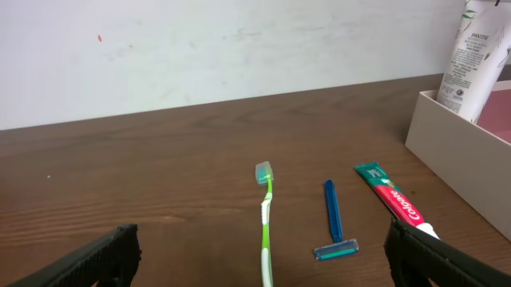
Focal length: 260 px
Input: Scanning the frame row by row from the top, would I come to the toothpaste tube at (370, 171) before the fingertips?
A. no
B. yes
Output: B.
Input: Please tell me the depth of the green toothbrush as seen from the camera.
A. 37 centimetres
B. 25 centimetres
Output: A.
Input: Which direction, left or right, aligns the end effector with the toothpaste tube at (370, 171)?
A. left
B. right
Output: B.
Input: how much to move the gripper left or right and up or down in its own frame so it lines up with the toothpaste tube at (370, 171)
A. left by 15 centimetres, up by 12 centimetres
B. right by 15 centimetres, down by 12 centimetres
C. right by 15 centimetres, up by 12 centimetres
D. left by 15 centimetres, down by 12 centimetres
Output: B.
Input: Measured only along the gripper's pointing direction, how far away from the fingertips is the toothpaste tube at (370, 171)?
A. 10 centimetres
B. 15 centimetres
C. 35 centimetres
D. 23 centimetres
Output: D.
